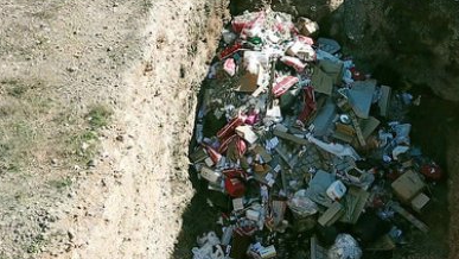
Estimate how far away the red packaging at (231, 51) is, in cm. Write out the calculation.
Opposite edges: (219, 59), (241, 41)
True size: about 42.5 cm
Apparent size = sqrt((241 - 219)^2 + (59 - 41)^2) = 28 px
Focal length: about 590 px
Distance from the camera = focal length * true size / apparent size = 590 * 42.5 / 28 = 895.5 cm
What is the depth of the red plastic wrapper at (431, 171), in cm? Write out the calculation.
Opposite edges: (419, 171), (443, 171)
True size: about 32.0 cm
Apparent size = 443 - 419 = 24 px
Distance from the camera = focal length * true size / apparent size = 590 * 32.0 / 24 = 786.7 cm
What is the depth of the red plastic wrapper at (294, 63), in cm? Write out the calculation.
Opposite edges: (281, 56), (304, 69)
True size: about 38.1 cm
Apparent size = sqrt((304 - 281)^2 + (69 - 56)^2) = 26 px
Distance from the camera = focal length * true size / apparent size = 590 * 38.1 / 26 = 864.6 cm
